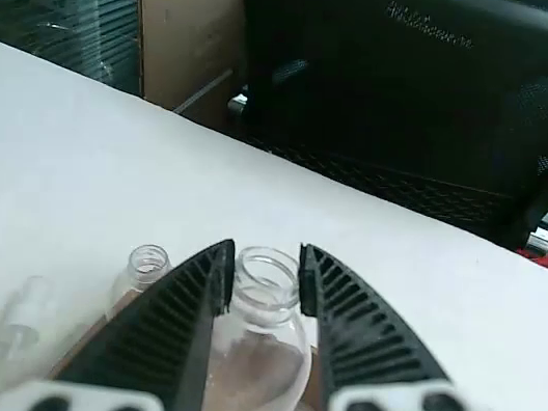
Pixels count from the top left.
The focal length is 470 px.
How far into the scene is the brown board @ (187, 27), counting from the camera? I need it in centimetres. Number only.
133.2
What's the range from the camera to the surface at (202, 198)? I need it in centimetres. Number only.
44.5
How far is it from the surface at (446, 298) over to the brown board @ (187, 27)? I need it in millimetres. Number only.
1172
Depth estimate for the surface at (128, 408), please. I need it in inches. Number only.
3.0
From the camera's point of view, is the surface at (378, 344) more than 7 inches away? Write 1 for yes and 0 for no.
0
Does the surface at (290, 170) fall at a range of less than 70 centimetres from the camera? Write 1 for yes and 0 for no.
1
